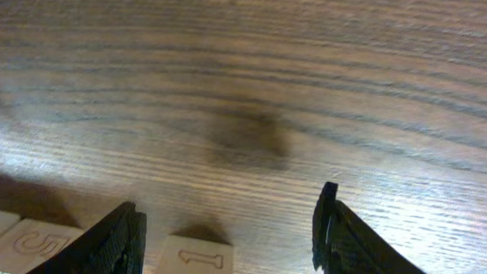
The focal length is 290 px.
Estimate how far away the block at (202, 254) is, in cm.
12.4
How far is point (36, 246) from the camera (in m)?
0.116
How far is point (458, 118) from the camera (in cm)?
10.6
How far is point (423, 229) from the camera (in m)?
0.117
